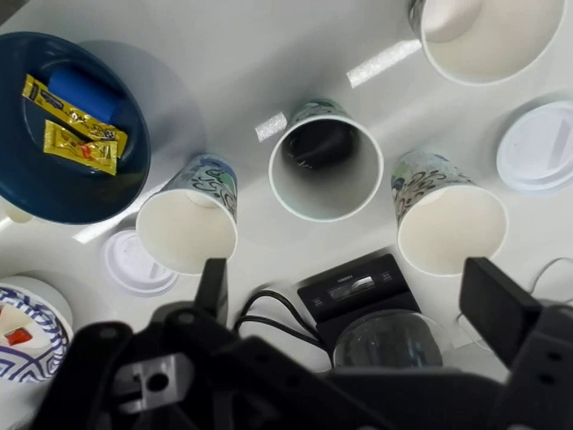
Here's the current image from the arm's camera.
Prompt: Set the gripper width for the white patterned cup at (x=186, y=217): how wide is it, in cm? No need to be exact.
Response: 10cm

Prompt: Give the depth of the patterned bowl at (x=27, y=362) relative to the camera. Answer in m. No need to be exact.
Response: 0.54m

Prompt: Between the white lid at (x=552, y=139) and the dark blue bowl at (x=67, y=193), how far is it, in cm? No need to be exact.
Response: 48cm

